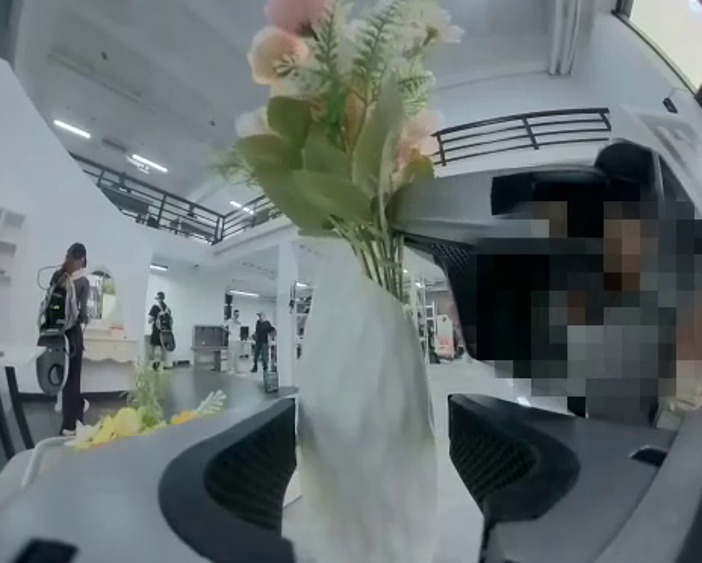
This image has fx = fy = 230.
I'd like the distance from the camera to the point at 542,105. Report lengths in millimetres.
Approx. 2250 millimetres
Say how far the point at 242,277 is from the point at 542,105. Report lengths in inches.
Approx. 269.6 inches
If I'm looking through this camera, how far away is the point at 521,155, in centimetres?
Approx. 215.5 centimetres
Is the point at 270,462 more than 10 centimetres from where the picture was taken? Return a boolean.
False
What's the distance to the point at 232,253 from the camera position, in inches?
Approx. 169.7 inches
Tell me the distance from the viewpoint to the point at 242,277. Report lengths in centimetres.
Approx. 543.6 centimetres
